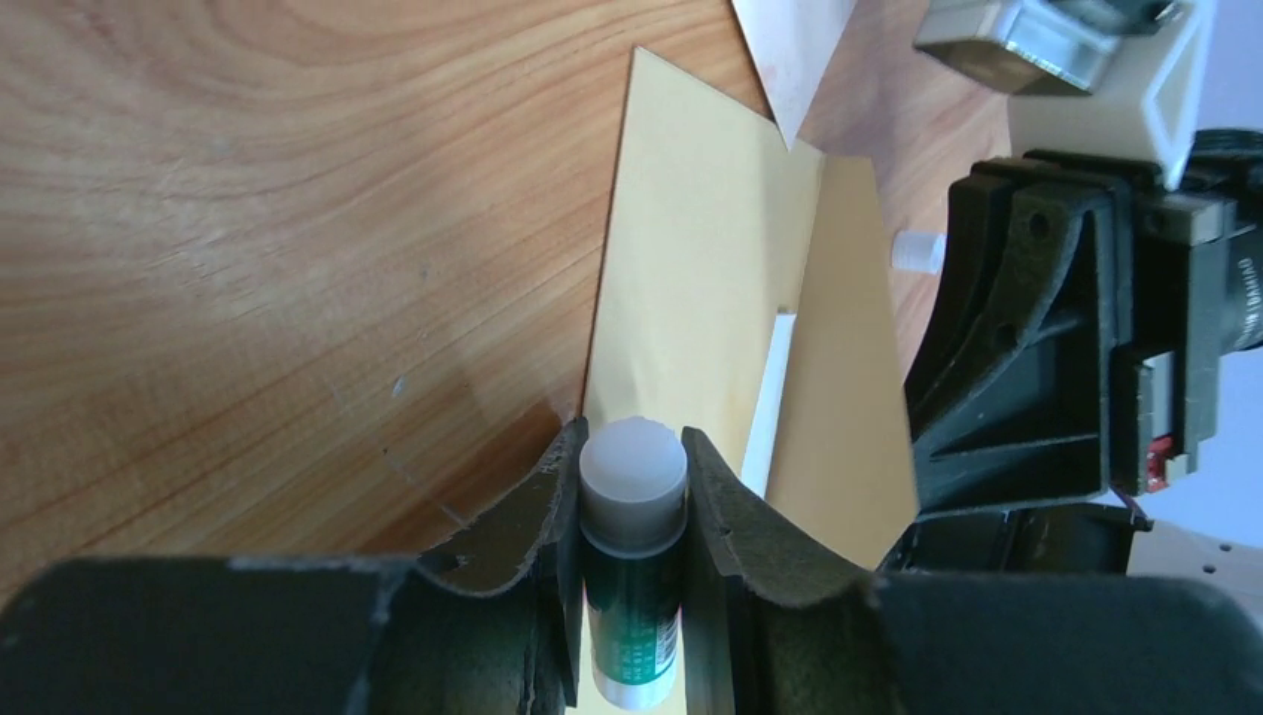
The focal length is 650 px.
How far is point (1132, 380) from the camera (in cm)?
18.1
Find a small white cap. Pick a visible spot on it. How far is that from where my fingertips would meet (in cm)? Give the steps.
Where the fingertips would meet: pixel (636, 439), depth ≈ 14.9 cm
Small white cap: pixel (633, 461), depth ≈ 10.7 cm
Ahead = object depth - fingertip depth = 10.7 - 14.9 = -4.2 cm
Right of the fingertips ≈ 0.0 cm
Down from the fingertips ≈ -0.1 cm
Total distance = √(ahead² + right² + down²) = √((-4.2)² + 0.0² + (-0.1)²) = 4.2 cm
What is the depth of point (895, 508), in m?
0.209
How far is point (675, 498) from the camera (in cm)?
10.6
